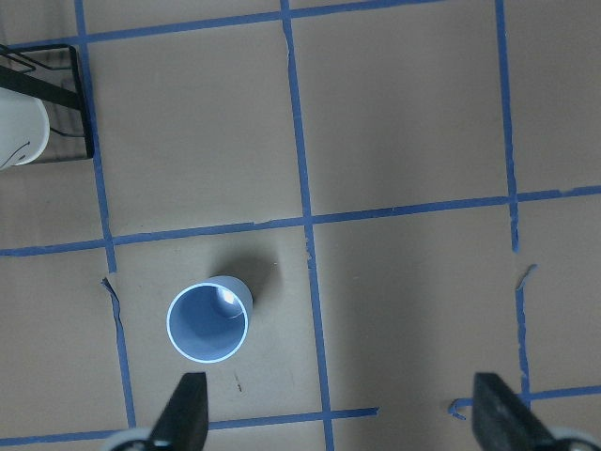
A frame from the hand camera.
Could you estimate how far point (308, 61) is from the camera? Use inches. Number only.

19.8

Check whether the distance from the camera to point (88, 59) exceeds 13 inches.

yes

depth from camera for point (27, 248)
Use inches. Number only.

20.8

Could you estimate how far point (540, 27) is from the camera? Use inches. Number only.

19.5

What is the distance between the camera and point (250, 86)? Use inches. Number only.

20.0

